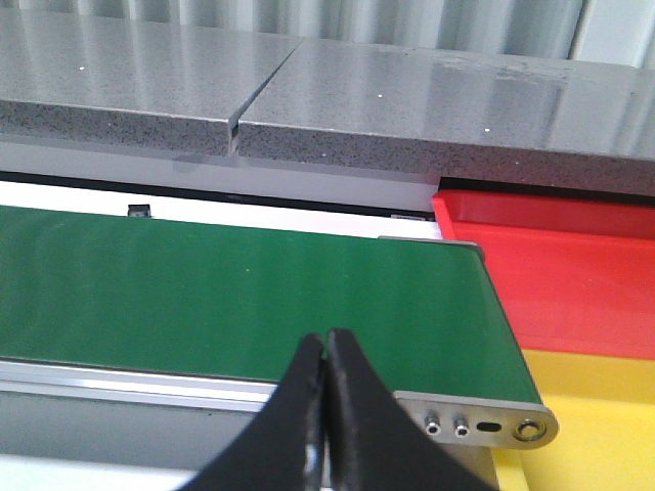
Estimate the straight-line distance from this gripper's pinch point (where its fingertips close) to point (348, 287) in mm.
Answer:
203

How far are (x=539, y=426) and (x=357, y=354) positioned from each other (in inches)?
7.35

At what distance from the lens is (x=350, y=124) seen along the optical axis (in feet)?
1.74

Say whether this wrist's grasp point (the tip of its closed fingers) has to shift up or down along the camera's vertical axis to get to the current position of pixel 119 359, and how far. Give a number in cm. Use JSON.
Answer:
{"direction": "down", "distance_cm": 3.0}

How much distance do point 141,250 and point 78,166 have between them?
280 mm

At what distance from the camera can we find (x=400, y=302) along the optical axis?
310 mm

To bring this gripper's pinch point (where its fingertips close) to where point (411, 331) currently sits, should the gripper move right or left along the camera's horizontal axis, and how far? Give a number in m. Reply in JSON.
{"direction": "right", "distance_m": 0.047}

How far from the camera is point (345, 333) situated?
11.2 centimetres

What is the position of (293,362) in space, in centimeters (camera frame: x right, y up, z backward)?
(-0.6, -2.5, -9.7)

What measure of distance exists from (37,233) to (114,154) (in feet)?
0.75

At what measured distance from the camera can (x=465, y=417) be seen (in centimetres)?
24.3

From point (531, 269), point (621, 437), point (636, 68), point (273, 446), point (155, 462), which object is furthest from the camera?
point (636, 68)

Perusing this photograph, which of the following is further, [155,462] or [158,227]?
[158,227]

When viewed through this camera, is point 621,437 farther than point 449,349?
Yes

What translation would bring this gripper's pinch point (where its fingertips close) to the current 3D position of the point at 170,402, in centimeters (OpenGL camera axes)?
(-8.0, -5.2, -13.7)

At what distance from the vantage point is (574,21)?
39.55 inches

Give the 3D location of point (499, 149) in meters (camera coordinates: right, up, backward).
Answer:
(0.175, 0.084, -0.504)

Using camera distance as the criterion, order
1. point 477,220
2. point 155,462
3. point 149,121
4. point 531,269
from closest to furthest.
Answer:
point 155,462, point 531,269, point 149,121, point 477,220

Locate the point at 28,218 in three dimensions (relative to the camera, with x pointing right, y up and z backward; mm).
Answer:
(-212, 11, -364)

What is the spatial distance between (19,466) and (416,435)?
28.5 cm

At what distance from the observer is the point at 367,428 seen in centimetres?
7.5

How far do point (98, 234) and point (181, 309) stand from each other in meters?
0.11

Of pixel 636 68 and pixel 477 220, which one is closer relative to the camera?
pixel 477 220

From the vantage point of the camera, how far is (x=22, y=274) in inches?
12.08

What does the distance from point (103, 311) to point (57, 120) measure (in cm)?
32.2

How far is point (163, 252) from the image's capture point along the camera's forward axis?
0.34 m

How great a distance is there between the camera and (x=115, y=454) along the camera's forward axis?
0.28m
